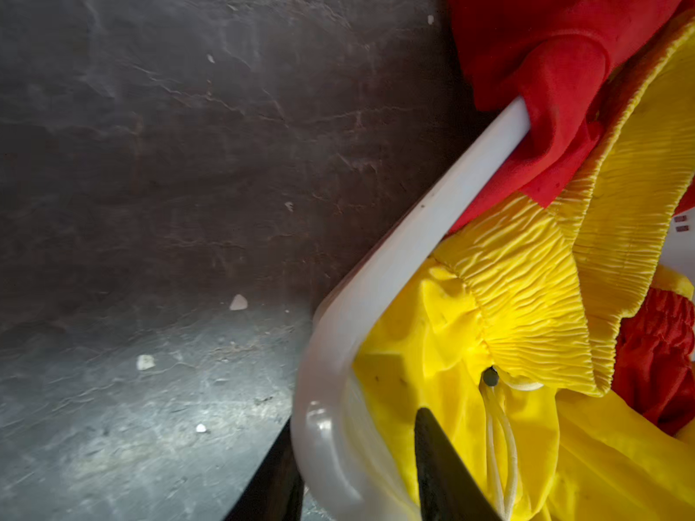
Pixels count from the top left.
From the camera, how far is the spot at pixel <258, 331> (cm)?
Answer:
17.1
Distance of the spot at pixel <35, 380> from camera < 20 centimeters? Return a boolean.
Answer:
True
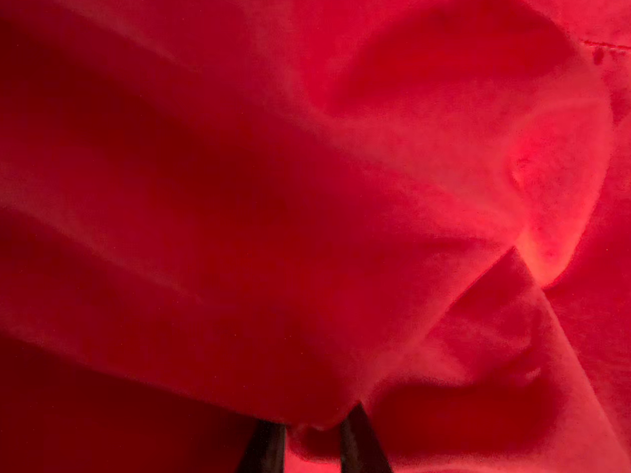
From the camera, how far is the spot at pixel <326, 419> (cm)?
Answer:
9.0
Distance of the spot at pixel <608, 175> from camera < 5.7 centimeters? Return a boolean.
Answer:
False
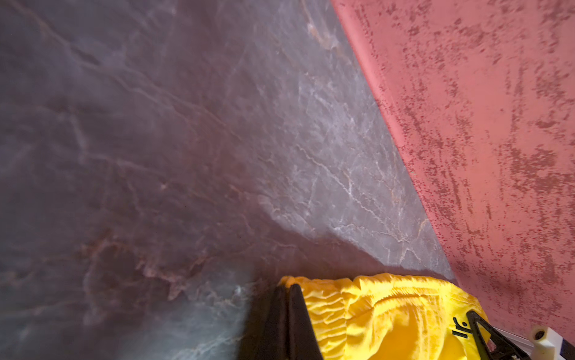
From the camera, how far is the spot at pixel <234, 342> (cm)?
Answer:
10.6
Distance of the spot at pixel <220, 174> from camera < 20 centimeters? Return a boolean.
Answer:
True
